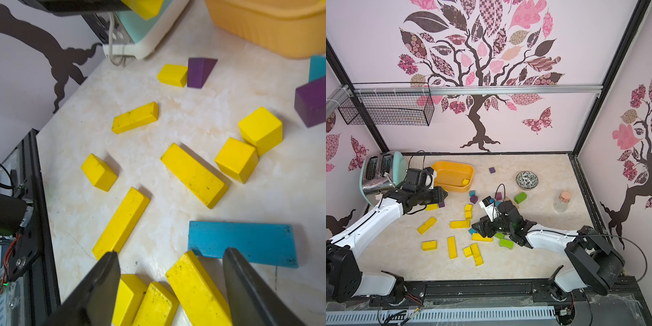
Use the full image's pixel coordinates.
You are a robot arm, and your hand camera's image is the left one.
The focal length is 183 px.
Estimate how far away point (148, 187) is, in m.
0.255
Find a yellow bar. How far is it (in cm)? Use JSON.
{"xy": [198, 290], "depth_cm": 15.2}
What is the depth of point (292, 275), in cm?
14.7
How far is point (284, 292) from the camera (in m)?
0.145
